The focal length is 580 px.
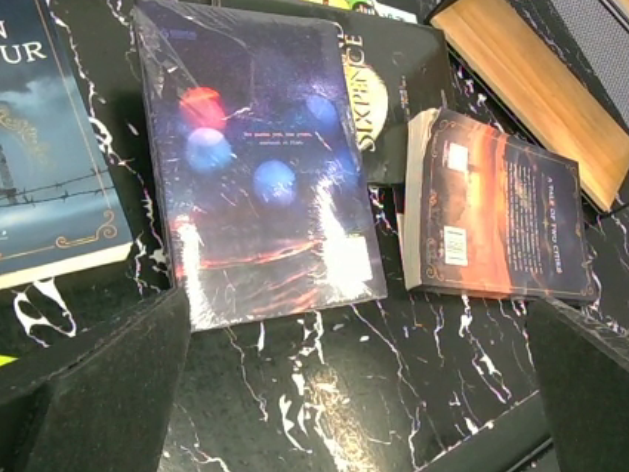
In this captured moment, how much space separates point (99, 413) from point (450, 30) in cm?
60.0

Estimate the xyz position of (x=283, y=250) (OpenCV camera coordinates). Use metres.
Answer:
(-0.020, 0.010, 0.385)

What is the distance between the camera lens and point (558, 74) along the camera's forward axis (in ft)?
2.22

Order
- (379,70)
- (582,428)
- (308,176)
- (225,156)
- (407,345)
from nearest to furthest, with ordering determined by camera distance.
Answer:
(582,428)
(225,156)
(308,176)
(407,345)
(379,70)

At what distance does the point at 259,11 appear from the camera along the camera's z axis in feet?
1.44

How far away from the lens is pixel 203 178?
1.217 ft

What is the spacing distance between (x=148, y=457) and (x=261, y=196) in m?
0.27

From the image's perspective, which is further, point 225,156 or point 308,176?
point 308,176

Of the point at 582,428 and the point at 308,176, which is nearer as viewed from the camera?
the point at 582,428

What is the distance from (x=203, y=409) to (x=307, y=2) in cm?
31.7

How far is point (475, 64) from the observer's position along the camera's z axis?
2.001ft

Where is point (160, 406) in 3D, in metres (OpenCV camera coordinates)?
(-0.034, 0.038, 0.131)

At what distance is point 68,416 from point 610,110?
2.581ft

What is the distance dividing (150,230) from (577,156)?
473 millimetres

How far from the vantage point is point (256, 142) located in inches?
15.46

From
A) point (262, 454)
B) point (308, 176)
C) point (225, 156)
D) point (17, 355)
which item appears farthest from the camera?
point (308, 176)

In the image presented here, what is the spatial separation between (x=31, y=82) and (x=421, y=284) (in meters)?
0.30

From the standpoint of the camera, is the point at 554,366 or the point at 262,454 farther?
the point at 262,454

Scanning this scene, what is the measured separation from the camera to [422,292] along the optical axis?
0.46 m

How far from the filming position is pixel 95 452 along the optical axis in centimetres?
10.1

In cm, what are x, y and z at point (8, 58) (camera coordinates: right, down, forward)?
(-18.5, -10.8, 36.5)

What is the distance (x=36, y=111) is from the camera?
1.174 ft

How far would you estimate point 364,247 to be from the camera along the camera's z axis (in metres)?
0.42
